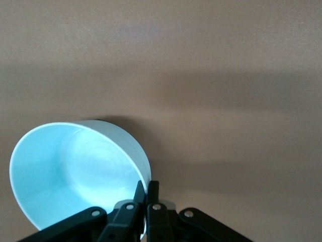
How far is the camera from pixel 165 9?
149 mm

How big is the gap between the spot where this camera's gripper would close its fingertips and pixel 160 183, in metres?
0.031

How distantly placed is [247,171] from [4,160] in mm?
246

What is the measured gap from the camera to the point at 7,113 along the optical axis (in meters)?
0.185

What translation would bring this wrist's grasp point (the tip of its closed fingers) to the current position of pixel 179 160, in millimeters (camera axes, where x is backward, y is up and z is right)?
(-21, 23, 26)

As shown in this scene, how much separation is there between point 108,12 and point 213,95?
10.8 centimetres

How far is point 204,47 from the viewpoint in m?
0.155

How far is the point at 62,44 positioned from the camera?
163mm

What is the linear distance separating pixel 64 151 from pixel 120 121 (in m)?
0.062

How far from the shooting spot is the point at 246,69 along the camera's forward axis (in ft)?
0.516

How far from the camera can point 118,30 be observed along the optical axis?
0.512 feet

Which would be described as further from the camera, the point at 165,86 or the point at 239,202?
the point at 239,202

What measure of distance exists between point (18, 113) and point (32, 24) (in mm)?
82

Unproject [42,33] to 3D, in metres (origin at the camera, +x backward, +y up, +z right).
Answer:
(-0.161, 0.074, -0.101)

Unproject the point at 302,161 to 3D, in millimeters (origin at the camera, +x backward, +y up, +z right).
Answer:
(-176, -37, 128)

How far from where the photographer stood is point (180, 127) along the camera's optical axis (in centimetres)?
17.5

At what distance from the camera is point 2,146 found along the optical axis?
0.196 metres

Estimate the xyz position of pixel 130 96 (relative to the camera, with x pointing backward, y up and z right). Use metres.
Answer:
(-0.171, 0.022, -0.028)

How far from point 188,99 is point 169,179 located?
3.18 inches

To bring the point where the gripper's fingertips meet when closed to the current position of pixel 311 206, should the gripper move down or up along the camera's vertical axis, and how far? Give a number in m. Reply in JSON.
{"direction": "down", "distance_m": 0.022}

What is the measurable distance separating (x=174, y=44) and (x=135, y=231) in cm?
13.4

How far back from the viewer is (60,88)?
0.174 meters

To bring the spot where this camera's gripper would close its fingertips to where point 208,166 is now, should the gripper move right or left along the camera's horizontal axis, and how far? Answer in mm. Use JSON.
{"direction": "right", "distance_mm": 55}

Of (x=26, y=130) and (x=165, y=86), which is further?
(x=26, y=130)

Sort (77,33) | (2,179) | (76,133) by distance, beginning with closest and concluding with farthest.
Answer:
(77,33)
(76,133)
(2,179)

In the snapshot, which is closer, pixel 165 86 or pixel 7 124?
pixel 165 86

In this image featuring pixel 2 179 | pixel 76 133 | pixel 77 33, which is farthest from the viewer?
pixel 2 179
